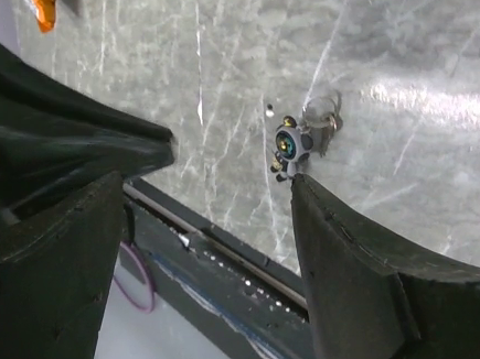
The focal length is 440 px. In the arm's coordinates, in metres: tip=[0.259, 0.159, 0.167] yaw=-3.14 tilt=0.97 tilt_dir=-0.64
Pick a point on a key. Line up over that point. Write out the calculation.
Key: at (290, 145)
Spot straight below the gripper: (426, 96)
Error right in the image ~ -0.077 m
Error up in the image ~ -0.049 m
Image right, in the arm's axes = (cos(yaw), sin(yaw)) = (cos(-3.14), sin(-3.14)) = (-1.000, -0.002)
Image up, in the arm's axes = (-sin(yaw), cos(yaw)) = (0.002, -1.000)
Move = error right * image right + error up * image up = -0.077 * (-1.000, -0.002) + (-0.049) * (0.002, -1.000) = (0.077, 0.049) m
Target = tip + move = (0.259, 0.159) + (0.077, 0.049) = (0.336, 0.208) m
Length of the move = sqrt(0.077**2 + 0.049**2) = 0.091 m
Lined up to begin with (within 0.02 m)? 0.091 >= 0.02, so no
